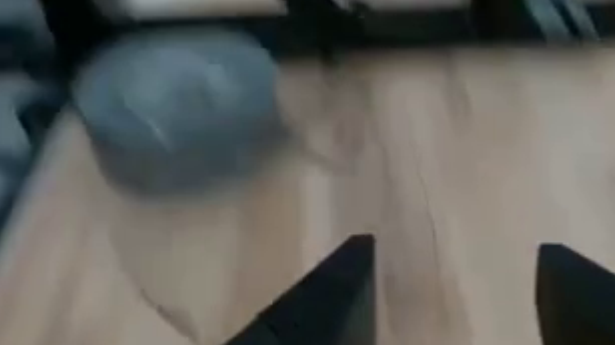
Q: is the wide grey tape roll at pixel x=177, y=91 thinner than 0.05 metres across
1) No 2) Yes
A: 1) No
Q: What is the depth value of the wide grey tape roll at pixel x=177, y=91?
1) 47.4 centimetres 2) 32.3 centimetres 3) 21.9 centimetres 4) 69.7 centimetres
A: 1) 47.4 centimetres
